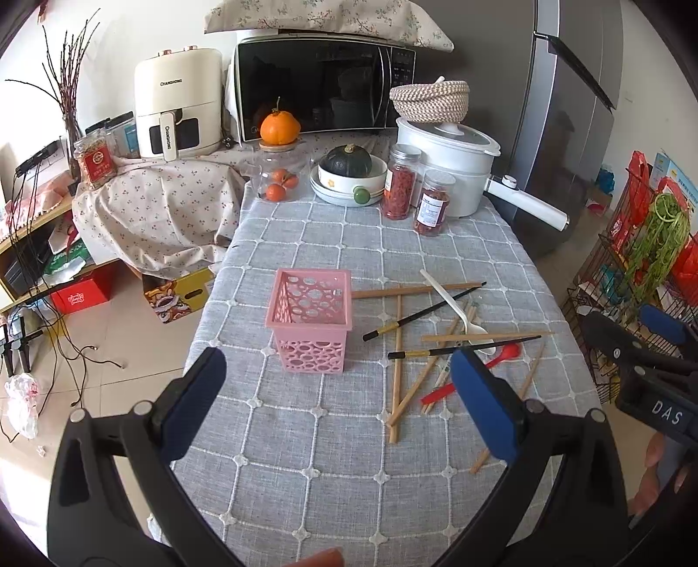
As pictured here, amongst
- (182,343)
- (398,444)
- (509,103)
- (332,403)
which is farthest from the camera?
(182,343)

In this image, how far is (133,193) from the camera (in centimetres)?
49.0

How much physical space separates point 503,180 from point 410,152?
8.77 inches

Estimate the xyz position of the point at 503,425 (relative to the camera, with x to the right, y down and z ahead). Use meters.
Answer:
(0.051, 0.046, 0.061)

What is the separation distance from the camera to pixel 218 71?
473 mm

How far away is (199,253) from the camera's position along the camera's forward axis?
64.9 centimetres

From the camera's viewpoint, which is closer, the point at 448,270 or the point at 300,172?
the point at 448,270

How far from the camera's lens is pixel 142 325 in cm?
66.8

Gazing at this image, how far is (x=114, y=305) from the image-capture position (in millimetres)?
704

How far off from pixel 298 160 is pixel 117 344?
772 mm

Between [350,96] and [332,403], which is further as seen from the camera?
[350,96]

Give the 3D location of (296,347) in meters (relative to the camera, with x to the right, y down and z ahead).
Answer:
(-0.040, 0.072, 0.256)

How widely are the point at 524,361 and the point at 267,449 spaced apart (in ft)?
1.146

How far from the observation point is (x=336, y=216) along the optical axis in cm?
52.7

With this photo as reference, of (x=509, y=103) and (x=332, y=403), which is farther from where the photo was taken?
(x=509, y=103)

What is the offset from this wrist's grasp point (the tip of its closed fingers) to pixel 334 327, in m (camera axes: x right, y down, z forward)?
(-0.002, 0.011, 0.102)

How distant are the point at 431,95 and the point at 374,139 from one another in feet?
0.958

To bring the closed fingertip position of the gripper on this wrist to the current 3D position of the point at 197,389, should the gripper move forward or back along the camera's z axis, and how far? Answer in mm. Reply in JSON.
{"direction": "back", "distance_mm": 53}

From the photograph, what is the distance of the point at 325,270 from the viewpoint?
0.283 metres

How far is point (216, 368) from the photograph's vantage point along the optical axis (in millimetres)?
92

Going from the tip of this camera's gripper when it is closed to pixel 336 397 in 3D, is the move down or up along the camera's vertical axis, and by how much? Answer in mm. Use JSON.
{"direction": "down", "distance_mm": 102}

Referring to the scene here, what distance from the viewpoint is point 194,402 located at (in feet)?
0.242

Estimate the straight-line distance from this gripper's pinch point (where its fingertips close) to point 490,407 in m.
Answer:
0.079

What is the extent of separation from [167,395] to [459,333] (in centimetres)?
35.2

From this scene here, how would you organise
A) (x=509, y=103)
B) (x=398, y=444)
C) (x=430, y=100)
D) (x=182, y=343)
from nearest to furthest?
1. (x=398, y=444)
2. (x=430, y=100)
3. (x=509, y=103)
4. (x=182, y=343)

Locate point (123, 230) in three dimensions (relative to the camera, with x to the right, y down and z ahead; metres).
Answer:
(-0.547, -0.112, 0.519)

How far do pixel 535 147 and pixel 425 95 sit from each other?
0.326 meters
